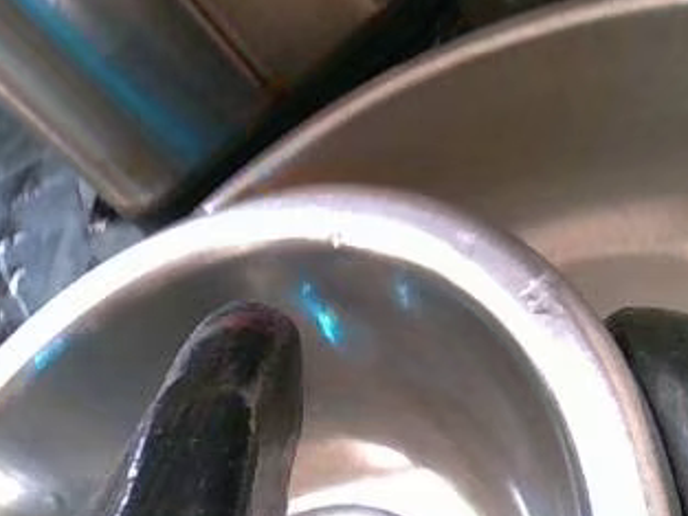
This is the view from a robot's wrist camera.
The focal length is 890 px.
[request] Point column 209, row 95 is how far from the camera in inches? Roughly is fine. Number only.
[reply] 9
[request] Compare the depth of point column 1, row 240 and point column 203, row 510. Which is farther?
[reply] point column 1, row 240
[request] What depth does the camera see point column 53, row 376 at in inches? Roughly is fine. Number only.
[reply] 5
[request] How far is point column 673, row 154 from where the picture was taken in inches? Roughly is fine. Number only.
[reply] 6
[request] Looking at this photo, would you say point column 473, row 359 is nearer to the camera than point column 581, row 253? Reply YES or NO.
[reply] YES
